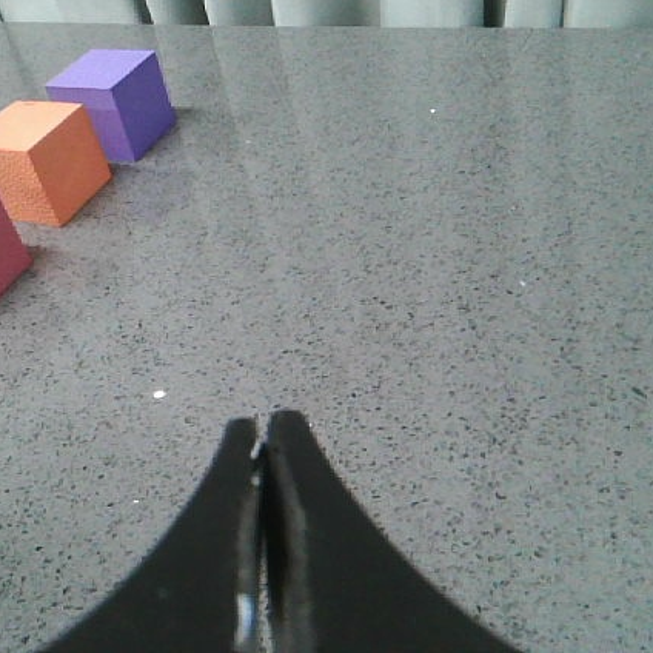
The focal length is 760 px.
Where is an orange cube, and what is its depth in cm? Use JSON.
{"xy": [37, 151], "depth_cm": 47.8}
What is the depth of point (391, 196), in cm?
46.0
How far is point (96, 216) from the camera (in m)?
0.509
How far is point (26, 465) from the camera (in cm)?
35.0
